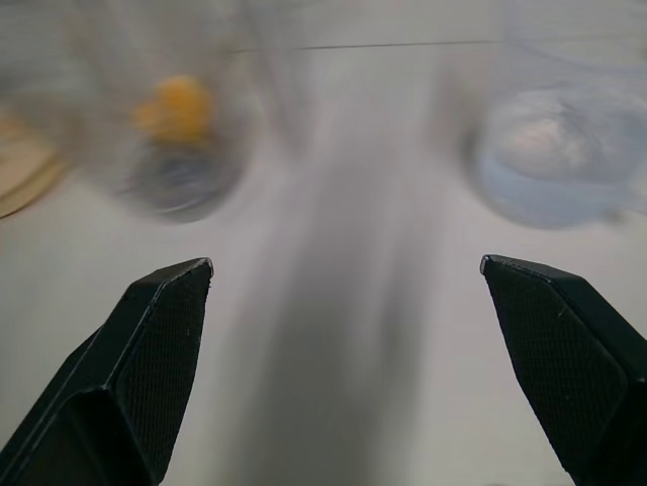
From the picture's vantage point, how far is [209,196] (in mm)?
292

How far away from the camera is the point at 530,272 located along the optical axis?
8.2 cm

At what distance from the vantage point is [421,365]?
200 mm

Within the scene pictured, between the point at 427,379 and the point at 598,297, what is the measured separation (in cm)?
13.6

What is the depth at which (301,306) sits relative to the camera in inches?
9.14

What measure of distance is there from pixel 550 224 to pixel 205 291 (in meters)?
0.211

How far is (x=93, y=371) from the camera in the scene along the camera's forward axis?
58 mm

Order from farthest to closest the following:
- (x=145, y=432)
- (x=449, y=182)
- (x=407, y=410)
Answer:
(x=449, y=182) → (x=407, y=410) → (x=145, y=432)

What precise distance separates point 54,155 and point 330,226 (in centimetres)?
24.8

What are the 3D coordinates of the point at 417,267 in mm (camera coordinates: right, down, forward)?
(57, 14, 232)

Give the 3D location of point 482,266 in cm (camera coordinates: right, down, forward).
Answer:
(4.3, 0.6, 10.5)

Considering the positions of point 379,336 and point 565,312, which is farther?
point 379,336

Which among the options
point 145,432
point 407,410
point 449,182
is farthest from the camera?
point 449,182

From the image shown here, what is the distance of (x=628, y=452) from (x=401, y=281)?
17.0 centimetres

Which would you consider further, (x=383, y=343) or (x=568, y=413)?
(x=383, y=343)

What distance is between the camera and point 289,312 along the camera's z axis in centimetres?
23.1

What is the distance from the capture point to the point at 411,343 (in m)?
0.207

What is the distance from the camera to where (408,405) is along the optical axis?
0.191m

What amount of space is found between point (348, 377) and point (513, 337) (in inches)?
5.09

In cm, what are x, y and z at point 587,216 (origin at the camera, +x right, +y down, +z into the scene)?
(15.7, -1.6, 23.1)

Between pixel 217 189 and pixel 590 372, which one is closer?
pixel 590 372

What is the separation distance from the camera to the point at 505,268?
9.2 cm

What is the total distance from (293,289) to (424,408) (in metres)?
0.097
